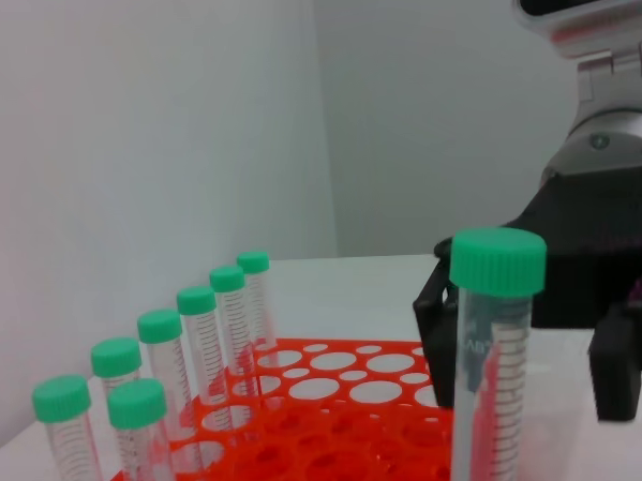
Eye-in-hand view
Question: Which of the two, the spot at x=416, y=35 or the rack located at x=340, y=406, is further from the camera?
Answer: The spot at x=416, y=35

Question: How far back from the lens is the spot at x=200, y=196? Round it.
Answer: Roughly 74cm

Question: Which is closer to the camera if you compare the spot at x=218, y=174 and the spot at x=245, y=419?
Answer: The spot at x=245, y=419

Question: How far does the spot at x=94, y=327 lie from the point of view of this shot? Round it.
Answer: Roughly 58cm

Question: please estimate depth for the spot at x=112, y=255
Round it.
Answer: Roughly 60cm

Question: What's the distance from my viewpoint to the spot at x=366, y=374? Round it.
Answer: Roughly 38cm

